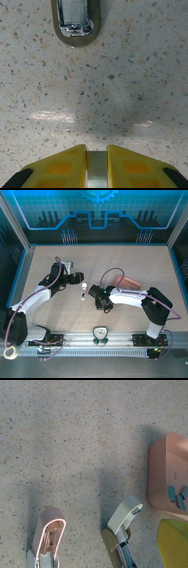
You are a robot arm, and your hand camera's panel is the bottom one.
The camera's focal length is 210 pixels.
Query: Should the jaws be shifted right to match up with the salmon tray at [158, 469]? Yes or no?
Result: yes
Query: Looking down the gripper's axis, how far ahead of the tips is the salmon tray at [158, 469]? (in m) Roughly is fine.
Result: That'd be 0.21 m.
